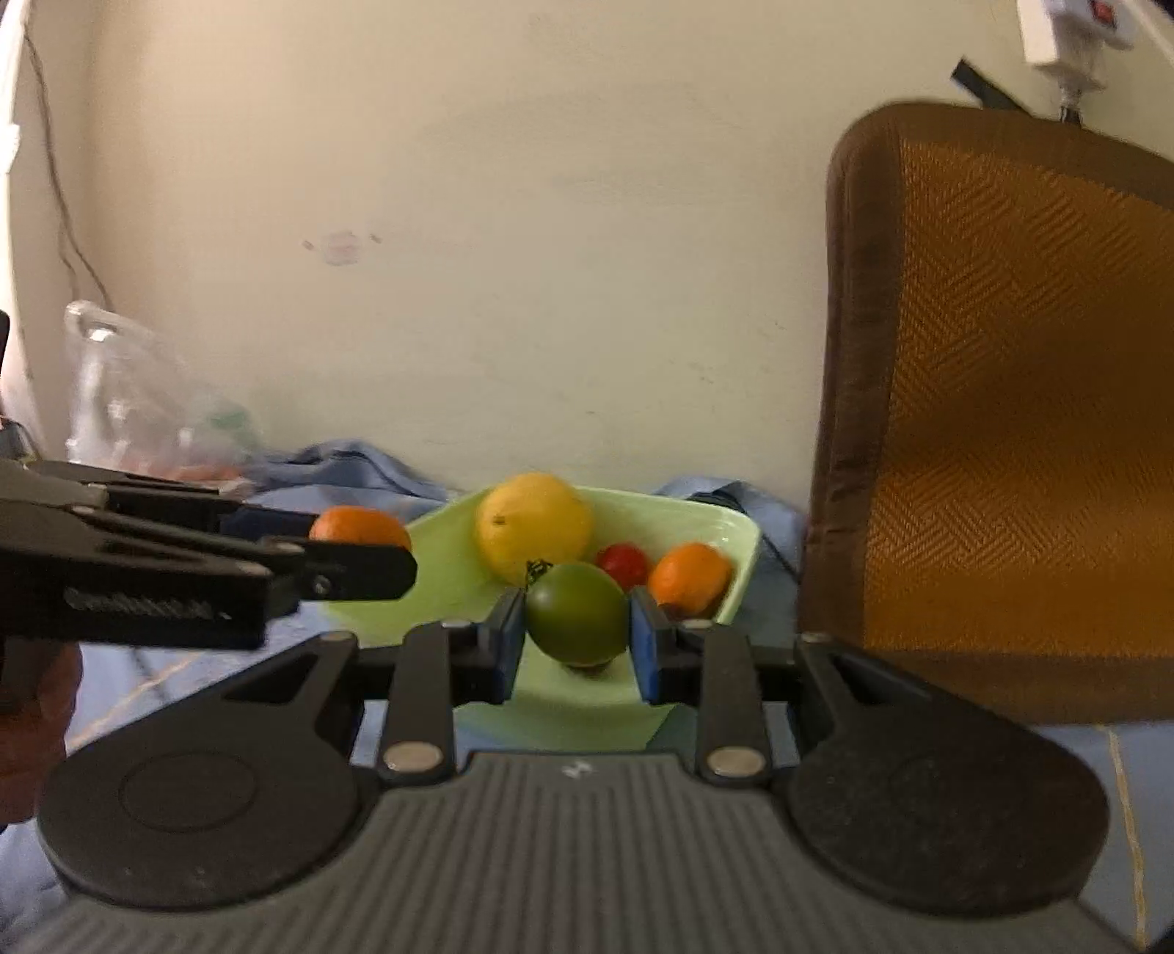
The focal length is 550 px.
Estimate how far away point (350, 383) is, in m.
0.424
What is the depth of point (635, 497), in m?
0.314
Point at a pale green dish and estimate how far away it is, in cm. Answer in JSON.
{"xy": [560, 710], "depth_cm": 15.6}
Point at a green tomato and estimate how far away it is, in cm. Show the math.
Pixel: (577, 610)
Opposite edges: (577, 563), (577, 668)
Size in the image = 668 - 563 = 105 px
True size ~ 2.7 cm
Depth = focal length * true size / size in the image = 550 * 2.7 / 105 = 14.1 cm
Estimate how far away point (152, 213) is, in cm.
44.5
